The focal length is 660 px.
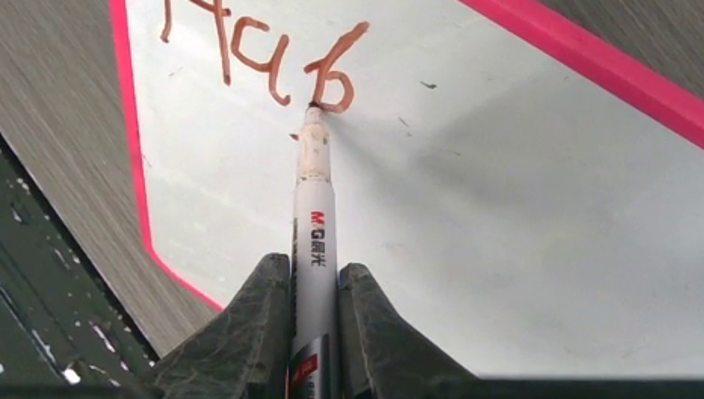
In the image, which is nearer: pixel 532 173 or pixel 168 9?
pixel 532 173

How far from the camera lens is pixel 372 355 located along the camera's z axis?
89mm

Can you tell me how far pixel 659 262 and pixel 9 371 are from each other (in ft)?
1.355

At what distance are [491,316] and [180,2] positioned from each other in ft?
0.436

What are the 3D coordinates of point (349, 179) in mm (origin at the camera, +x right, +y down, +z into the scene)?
(-1, -6, 194)

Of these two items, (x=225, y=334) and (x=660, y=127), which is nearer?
(x=225, y=334)

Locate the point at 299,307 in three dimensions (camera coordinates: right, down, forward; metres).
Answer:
(-0.010, 0.021, 0.129)

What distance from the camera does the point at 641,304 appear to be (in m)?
0.167

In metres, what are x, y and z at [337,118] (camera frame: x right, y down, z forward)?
(-0.004, -0.022, 0.176)

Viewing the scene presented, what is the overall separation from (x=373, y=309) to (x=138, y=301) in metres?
0.326

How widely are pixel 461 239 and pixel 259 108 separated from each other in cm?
7.0

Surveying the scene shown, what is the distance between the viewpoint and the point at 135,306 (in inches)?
15.87

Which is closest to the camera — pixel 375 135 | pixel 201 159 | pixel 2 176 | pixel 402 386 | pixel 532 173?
pixel 402 386

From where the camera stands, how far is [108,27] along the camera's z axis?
0.383 m

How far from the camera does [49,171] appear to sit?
40.1cm

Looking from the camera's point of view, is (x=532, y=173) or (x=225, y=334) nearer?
(x=225, y=334)

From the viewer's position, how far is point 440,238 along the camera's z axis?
194 millimetres

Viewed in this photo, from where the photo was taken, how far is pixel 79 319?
410 mm

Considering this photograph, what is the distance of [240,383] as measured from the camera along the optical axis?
79mm

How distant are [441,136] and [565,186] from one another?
0.102ft

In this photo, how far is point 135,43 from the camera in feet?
0.659

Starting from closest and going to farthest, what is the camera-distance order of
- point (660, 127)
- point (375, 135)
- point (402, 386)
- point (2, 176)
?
point (402, 386) → point (660, 127) → point (375, 135) → point (2, 176)

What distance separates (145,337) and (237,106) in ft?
0.840
